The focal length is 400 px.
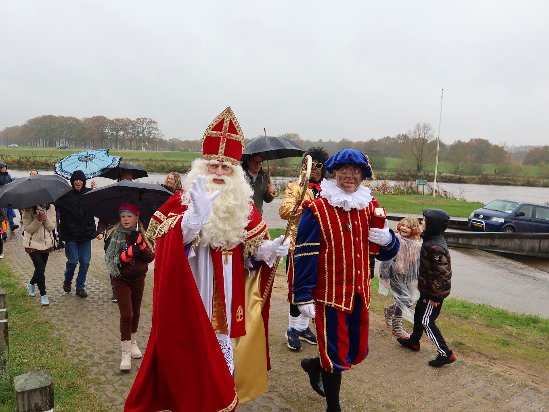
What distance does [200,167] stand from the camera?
3145 millimetres

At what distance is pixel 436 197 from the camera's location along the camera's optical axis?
2973cm

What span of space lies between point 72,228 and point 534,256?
1474 centimetres

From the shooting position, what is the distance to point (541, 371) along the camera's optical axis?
4.68 metres

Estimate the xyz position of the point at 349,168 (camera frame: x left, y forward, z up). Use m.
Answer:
(-0.62, 3.26, 0.31)

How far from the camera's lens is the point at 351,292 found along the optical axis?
10.3ft

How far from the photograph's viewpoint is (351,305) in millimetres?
3129

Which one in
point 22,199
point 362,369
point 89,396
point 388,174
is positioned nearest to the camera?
point 89,396

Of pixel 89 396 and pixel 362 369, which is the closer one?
pixel 89 396

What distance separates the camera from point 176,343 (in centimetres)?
269

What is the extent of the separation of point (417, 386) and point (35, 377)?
3.52 meters

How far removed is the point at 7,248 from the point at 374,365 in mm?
9643

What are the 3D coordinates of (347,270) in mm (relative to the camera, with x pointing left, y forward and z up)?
(-583, 3162, -516)

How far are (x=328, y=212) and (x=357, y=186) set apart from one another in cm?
34

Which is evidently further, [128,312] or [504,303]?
[504,303]

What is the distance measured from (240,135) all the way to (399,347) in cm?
360

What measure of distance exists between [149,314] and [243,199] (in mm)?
3739

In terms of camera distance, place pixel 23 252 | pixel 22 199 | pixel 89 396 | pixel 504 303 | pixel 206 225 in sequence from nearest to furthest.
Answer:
pixel 206 225 → pixel 89 396 → pixel 22 199 → pixel 504 303 → pixel 23 252

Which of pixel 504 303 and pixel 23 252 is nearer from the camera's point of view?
pixel 504 303

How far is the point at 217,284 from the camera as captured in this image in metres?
2.89

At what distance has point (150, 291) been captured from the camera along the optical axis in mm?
7137

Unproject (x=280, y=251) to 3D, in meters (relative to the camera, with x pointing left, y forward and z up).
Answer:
(-0.04, 2.98, -0.34)

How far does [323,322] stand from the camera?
3158 millimetres
